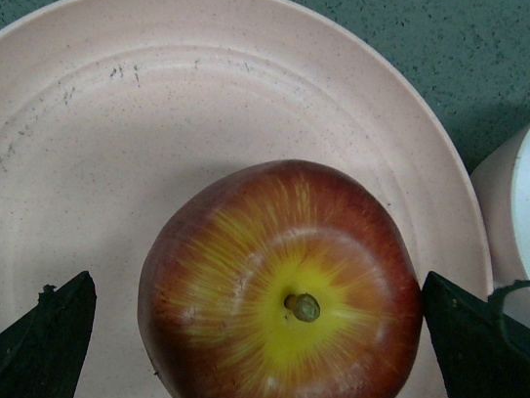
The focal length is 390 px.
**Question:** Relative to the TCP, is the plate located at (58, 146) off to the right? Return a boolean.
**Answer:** False

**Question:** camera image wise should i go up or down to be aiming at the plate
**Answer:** up

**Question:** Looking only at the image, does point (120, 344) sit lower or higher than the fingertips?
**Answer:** Lower

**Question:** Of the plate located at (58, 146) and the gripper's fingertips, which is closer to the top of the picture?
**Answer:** The plate located at (58, 146)

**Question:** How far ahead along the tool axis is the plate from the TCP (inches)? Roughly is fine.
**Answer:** 3

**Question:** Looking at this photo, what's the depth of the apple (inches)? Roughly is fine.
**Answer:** 4

